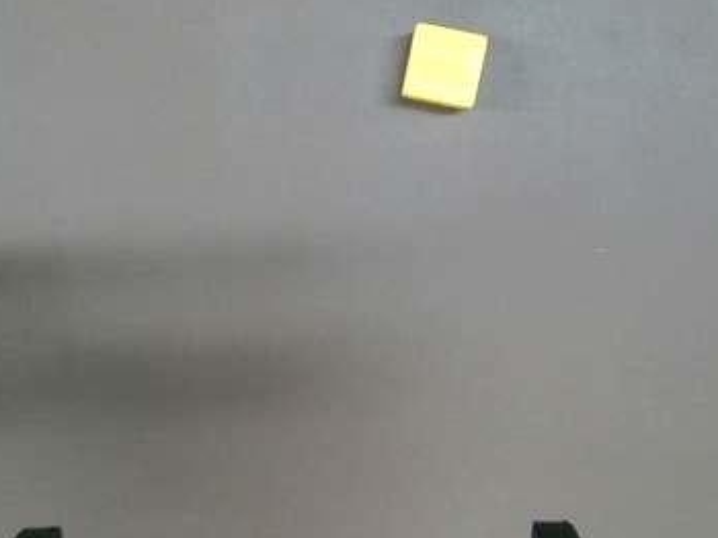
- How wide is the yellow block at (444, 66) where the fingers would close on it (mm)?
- 48 mm
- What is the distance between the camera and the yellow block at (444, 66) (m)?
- 0.536 m
